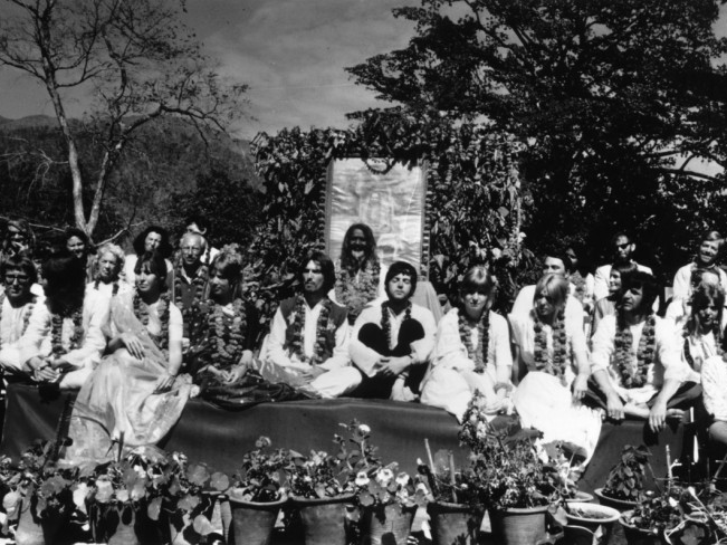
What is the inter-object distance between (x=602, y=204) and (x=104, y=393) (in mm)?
13100

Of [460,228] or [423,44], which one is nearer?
[460,228]

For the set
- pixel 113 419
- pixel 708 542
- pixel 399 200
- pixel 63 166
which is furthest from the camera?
pixel 63 166

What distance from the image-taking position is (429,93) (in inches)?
677

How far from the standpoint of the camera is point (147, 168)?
19646mm

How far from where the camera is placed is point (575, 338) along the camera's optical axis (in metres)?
4.80

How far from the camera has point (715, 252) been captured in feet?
19.3

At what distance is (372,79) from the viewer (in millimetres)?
18054

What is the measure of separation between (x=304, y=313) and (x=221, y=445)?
3.87ft

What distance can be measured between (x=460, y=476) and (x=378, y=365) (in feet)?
5.03

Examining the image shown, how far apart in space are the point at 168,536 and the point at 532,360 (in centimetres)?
252

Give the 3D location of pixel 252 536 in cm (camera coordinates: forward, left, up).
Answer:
(349, 52, -124)

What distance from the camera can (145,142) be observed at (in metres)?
18.7

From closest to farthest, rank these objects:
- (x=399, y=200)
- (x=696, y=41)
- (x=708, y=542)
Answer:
(x=708, y=542) < (x=399, y=200) < (x=696, y=41)

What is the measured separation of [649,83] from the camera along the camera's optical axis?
49.2 ft

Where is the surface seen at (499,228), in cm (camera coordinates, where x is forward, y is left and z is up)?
(726, -133, 43)

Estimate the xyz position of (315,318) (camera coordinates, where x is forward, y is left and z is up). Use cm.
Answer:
(521, 34, -33)

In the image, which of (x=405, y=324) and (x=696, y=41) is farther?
(x=696, y=41)

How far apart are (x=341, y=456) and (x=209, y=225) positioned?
4.04 meters

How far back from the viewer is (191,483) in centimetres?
351

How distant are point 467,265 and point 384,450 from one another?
3.10m

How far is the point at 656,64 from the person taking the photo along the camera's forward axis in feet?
48.6
